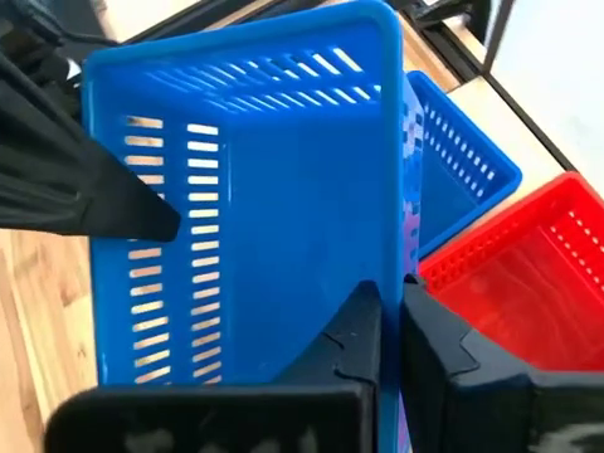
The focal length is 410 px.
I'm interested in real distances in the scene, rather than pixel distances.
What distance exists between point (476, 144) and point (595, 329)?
152 mm

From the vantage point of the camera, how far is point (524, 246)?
287 millimetres

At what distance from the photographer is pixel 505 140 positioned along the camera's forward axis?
314 mm

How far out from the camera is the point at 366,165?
0.158 m

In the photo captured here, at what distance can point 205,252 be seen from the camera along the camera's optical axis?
0.186m

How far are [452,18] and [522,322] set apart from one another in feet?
1.022

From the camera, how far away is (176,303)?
0.580 ft

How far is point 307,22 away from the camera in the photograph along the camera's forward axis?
0.098 m

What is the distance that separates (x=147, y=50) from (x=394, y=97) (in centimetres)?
8.4

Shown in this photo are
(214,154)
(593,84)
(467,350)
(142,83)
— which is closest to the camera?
(467,350)

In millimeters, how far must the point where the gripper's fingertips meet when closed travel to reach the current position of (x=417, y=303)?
21

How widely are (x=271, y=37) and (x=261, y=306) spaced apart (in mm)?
113

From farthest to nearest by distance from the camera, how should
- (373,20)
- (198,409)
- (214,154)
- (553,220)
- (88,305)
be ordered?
(88,305)
(553,220)
(214,154)
(373,20)
(198,409)

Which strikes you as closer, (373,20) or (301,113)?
(373,20)

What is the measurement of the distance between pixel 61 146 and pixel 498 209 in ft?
0.864

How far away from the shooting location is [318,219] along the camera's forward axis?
16.9 cm

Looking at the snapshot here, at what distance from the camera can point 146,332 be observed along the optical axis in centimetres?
16.8

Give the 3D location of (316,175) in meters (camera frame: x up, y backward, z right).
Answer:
(0.021, -0.168, 0.006)

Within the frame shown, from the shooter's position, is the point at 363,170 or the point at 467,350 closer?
the point at 467,350

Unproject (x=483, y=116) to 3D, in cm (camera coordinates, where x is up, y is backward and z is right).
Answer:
(9.2, -32.6, 15.1)

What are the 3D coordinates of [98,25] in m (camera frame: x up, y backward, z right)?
(0.232, -0.498, -0.233)

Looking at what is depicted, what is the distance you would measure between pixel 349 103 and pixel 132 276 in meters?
0.106

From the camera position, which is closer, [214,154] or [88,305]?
[214,154]

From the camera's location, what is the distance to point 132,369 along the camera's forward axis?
0.533ft

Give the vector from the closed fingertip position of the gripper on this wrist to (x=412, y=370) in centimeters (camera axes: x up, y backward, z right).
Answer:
(-0.9, 2.9, -0.1)

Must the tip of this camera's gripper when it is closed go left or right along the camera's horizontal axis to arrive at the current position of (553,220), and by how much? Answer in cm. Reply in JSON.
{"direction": "right", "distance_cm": 15.5}

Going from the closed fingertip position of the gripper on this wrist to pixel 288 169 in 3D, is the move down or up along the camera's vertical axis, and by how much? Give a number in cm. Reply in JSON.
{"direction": "up", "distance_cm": 4.3}
